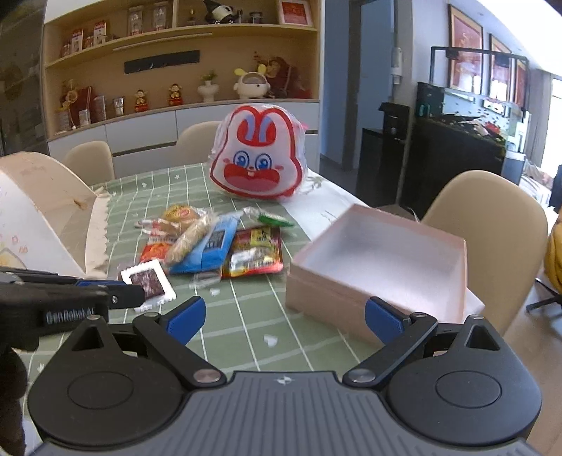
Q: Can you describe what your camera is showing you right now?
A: I see a table with a green checked top, holding a pile of colourful snack packets, a bag with a cartoon face and an empty white box. Beige chairs stand around it, and behind it are wooden shelves with figurines and jars. My dark gripper fingers are at the bottom of the view.
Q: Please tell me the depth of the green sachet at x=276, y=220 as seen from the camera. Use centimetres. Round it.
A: 44 centimeters
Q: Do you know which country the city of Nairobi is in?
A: Nairobi is in Kenya.
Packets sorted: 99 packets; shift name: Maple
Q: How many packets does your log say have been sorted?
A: The log says 99 packets have been sorted.
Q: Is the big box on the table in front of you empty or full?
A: The big box on the table is empty.
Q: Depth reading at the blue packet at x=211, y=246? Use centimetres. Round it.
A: 37 centimeters
